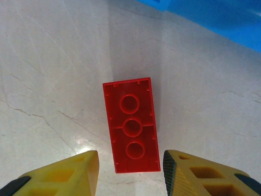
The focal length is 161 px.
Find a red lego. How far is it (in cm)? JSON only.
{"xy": [133, 124], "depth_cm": 10.9}
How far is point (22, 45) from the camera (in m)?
0.133
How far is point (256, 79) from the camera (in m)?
0.114
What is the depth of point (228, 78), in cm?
11.6
